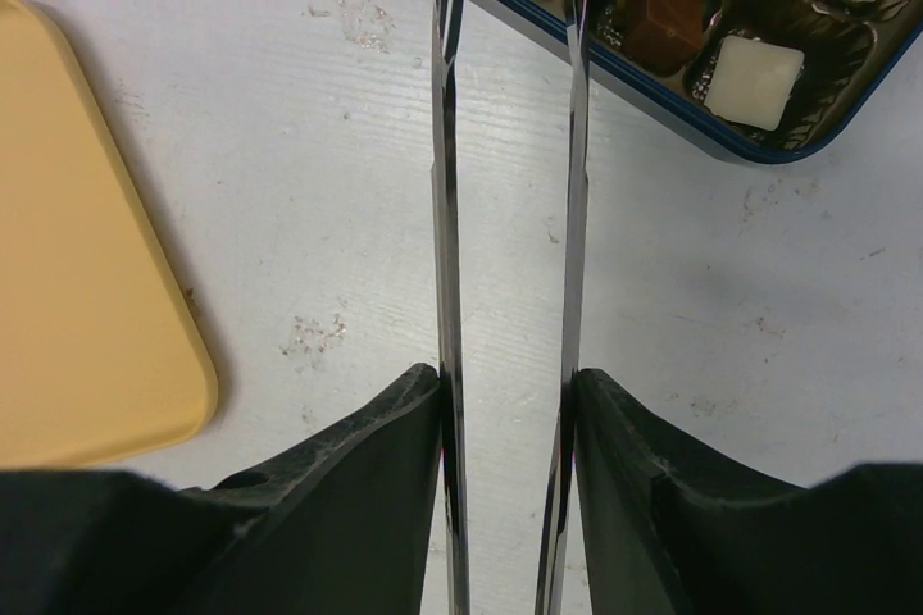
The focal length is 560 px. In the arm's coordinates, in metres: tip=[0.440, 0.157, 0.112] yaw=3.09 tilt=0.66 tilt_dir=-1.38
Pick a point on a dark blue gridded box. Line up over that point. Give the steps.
Dark blue gridded box: pixel (851, 35)
Going straight down, the gripper lands at: (550, 297)
Error right in the image ≈ 0.093 m
Error up in the image ≈ 0.094 m
Image right, in the arm's axes = (cos(yaw), sin(yaw)) = (cos(3.09), sin(3.09)) = (-0.999, 0.052)
Image up, in the arm's axes = (-sin(yaw), cos(yaw)) = (-0.052, -0.999)
Move = error right · image right + error up · image up = 0.093 · (-0.999, 0.052) + 0.094 · (-0.052, -0.999) = (-0.098, -0.089) m
Goal = tip + move = (0.440, 0.157) + (-0.098, -0.089) = (0.342, 0.068) m
Length of the move = √((-0.098)² + (-0.089)²) = 0.132 m
Lined up before the move (within 0.02 m)? 0.132 ≥ 0.02, so no
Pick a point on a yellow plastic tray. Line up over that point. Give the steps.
Yellow plastic tray: pixel (96, 377)
Going straight down, the gripper lands at: (550, 297)
Error right in the image ≈ -0.244 m
Error up in the image ≈ -0.054 m
Image right, in the arm's axes = (cos(yaw), sin(yaw)) = (cos(3.09), sin(3.09)) = (-0.999, 0.052)
Image up, in the arm's axes = (-sin(yaw), cos(yaw)) = (-0.052, -0.999)
Move = error right · image right + error up · image up = -0.244 · (-0.999, 0.052) + (-0.054) · (-0.052, -0.999) = (0.247, 0.041) m
Goal = tip + move = (0.440, 0.157) + (0.247, 0.041) = (0.687, 0.198) m
Length of the move = √(0.247² + 0.041²) = 0.250 m
Lined up before the move (within 0.02 m)? 0.250 ≥ 0.02, so no
